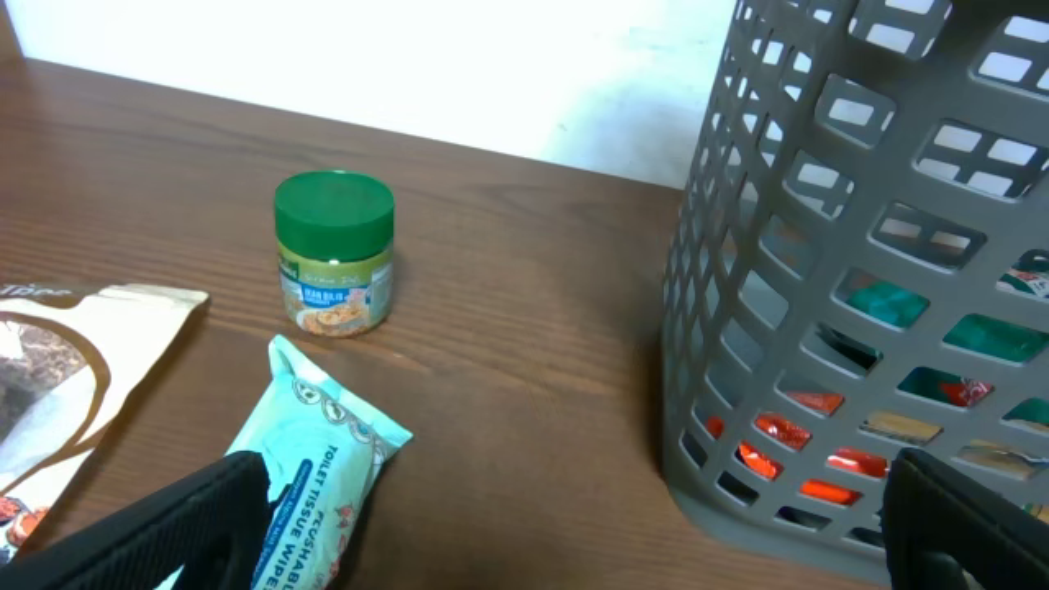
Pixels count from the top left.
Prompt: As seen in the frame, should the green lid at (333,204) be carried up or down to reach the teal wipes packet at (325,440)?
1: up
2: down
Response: 2

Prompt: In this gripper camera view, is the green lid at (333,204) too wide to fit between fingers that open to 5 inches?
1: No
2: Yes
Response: 1

